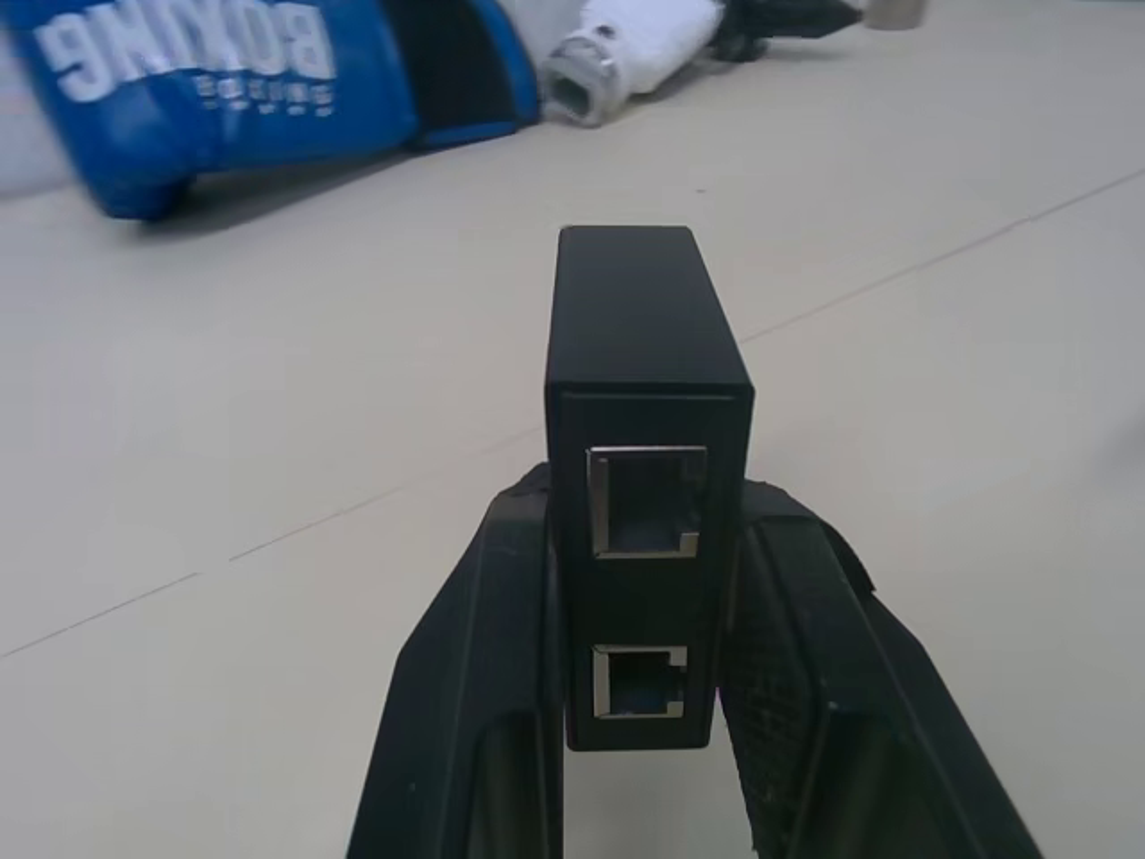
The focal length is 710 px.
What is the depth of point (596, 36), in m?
0.42
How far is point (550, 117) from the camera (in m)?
0.47
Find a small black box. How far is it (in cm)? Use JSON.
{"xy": [650, 392], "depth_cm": 6.7}
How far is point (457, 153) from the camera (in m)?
0.44
